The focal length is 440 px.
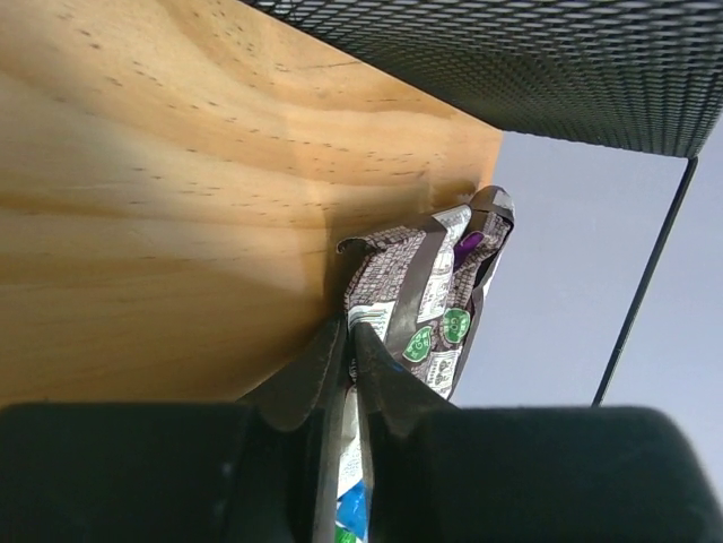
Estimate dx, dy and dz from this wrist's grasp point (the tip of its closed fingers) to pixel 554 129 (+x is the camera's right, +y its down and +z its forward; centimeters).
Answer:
(8.4, -7.8, 3.0)

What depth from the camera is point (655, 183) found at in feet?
0.837

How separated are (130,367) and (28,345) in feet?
0.067

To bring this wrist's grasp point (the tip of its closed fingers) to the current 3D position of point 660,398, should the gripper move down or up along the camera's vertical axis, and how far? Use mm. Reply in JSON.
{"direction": "down", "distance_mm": 76}

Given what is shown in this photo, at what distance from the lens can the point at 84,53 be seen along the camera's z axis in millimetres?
67

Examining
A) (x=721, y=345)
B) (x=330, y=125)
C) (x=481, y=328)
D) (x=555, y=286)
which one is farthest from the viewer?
(x=481, y=328)

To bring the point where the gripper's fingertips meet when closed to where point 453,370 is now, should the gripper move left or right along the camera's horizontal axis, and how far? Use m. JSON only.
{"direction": "right", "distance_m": 0.048}

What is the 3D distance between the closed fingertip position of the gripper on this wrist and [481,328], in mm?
306

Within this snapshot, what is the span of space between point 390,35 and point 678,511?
9.7 cm

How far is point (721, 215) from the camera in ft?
0.756

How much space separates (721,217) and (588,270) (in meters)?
0.091

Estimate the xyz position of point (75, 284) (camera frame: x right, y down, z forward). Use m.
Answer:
(-0.049, 0.002, 0.077)

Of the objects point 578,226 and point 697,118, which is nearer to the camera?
point 697,118

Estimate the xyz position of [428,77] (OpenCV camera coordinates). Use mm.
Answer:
(22, -57, 128)

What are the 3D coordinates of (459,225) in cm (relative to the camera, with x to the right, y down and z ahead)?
(4.1, -1.9, 16.9)

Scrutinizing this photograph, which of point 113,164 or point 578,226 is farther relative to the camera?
point 578,226

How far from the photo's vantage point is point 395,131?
14.3cm

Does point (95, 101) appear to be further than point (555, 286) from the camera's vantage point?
No

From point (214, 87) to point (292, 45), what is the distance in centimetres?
2.4

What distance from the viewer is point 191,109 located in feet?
0.276

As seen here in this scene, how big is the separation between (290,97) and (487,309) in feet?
1.118

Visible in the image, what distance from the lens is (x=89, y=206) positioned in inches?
2.96

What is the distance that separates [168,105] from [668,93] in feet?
0.361

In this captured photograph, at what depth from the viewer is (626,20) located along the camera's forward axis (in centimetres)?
7.0

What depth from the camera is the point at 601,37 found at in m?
0.078

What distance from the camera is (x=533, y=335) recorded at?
386 mm

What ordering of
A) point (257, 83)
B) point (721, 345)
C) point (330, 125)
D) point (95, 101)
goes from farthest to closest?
point (721, 345)
point (330, 125)
point (257, 83)
point (95, 101)
